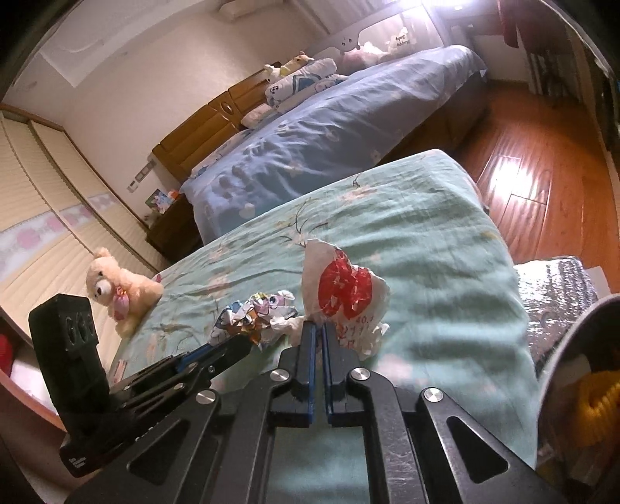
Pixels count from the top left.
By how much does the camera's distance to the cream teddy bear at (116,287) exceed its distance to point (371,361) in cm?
26.7 cm

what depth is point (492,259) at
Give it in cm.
13.5 cm

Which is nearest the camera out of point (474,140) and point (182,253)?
point (474,140)

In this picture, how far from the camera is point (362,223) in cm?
23.7 cm

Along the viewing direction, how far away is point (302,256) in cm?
26.2 cm

